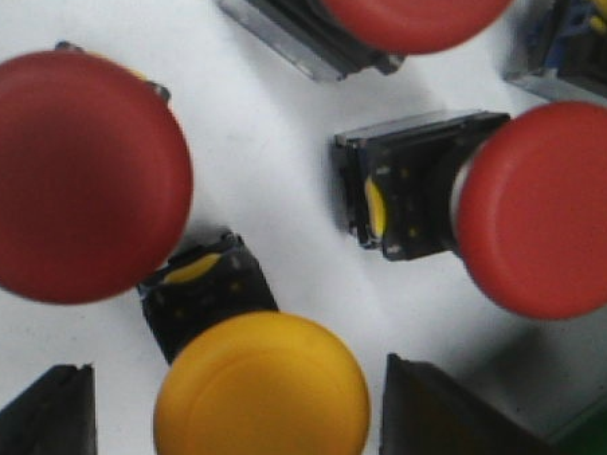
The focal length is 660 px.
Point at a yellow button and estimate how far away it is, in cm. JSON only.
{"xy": [262, 410], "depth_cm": 11.3}
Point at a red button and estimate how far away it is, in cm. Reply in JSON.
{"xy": [63, 177], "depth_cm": 9.8}
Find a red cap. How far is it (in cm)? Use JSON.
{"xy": [396, 7], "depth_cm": 10.2}
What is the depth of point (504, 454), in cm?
8.3
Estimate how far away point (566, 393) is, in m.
0.21
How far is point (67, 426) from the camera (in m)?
0.10
